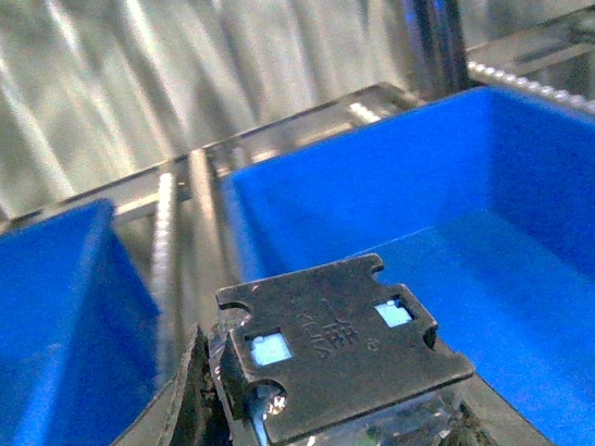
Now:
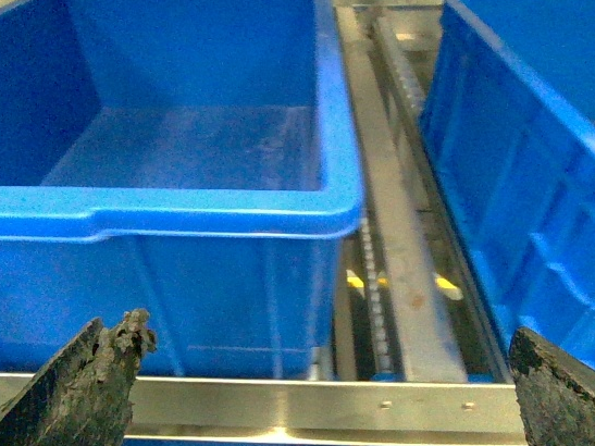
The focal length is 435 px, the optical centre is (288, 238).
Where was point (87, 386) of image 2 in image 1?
on the gripper
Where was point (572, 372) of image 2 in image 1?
on the gripper
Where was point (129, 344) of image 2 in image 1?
on the gripper
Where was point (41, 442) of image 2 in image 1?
on the gripper
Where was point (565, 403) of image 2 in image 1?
on the gripper
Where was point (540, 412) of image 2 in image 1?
on the gripper
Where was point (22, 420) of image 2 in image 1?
on the gripper
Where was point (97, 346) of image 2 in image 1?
on the gripper
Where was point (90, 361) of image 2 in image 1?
on the gripper
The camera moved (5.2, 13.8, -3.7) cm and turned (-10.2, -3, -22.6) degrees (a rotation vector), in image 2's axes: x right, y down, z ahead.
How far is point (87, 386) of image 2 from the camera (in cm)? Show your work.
In image 1: it moves with the camera, so can't triangulate
Depth: about 7.7 cm
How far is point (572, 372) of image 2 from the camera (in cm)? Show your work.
In image 1: it moves with the camera, so can't triangulate
Depth: about 7.7 cm
